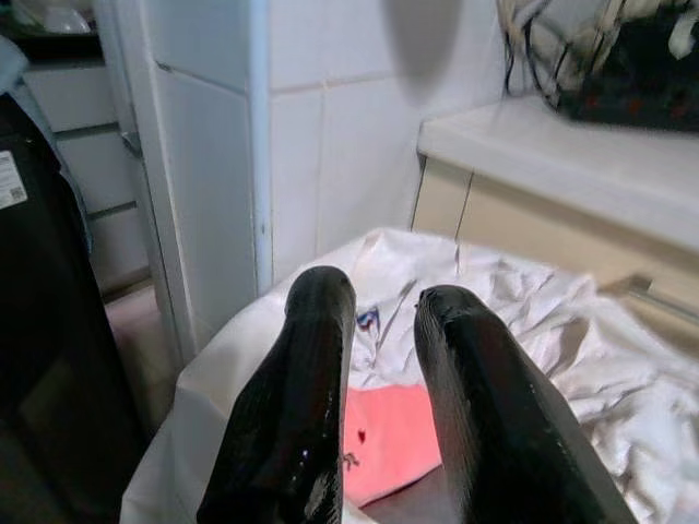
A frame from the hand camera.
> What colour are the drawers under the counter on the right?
The drawers under the counter are cream or beige.
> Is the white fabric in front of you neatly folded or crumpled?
The white fabric is crumpled.
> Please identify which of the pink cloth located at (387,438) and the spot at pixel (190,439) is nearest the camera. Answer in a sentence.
That's the spot at pixel (190,439).
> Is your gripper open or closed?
It is open.
